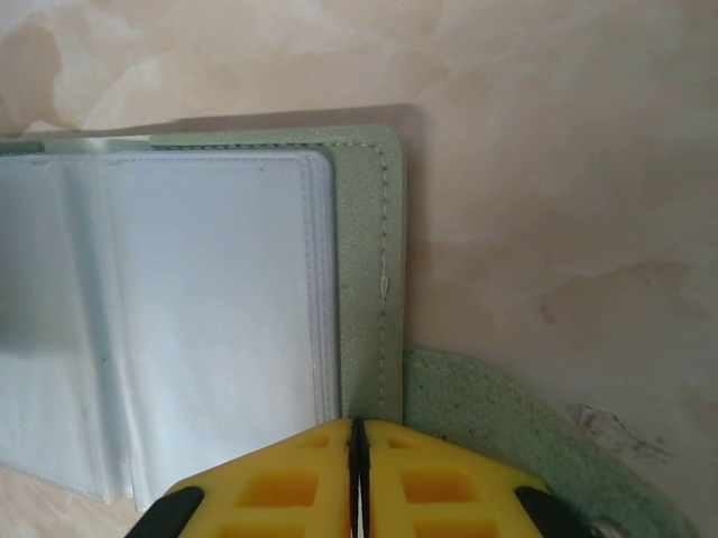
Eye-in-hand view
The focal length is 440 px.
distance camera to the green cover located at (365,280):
8.3 cm
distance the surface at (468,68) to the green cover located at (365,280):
4.1 cm
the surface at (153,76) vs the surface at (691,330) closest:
The surface at (691,330)
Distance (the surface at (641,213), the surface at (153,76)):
10.2 cm
